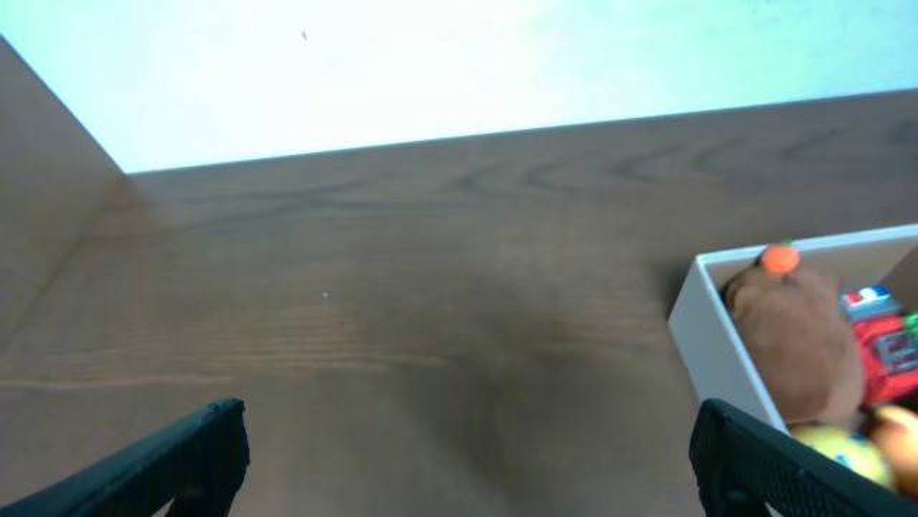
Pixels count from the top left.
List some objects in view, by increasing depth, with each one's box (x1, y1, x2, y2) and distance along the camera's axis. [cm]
1. yellow green ball: [790, 425, 895, 490]; 29.3 cm
2. brown plush toy: [726, 266, 863, 424]; 31.7 cm
3. white box: [668, 224, 918, 432]; 34.1 cm
4. orange toy: [760, 241, 800, 276]; 34.2 cm
5. red toy: [851, 315, 918, 405]; 34.3 cm

